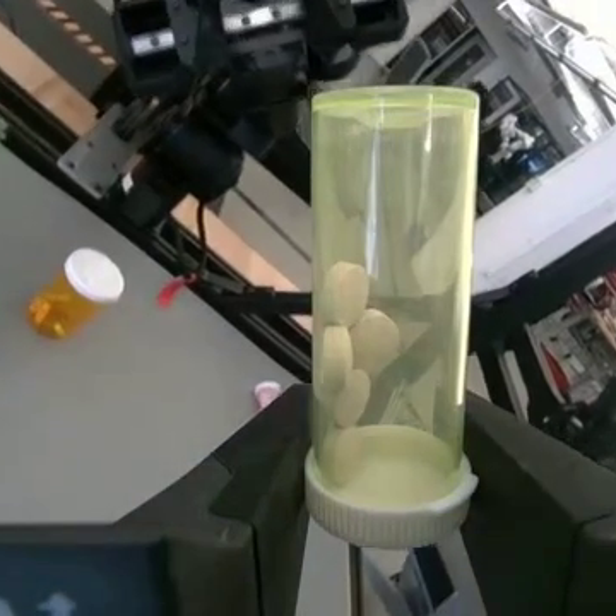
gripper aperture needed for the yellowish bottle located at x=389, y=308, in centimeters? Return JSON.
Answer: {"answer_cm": 2.3}
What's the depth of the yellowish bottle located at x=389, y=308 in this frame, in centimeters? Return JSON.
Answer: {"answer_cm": 7.6}
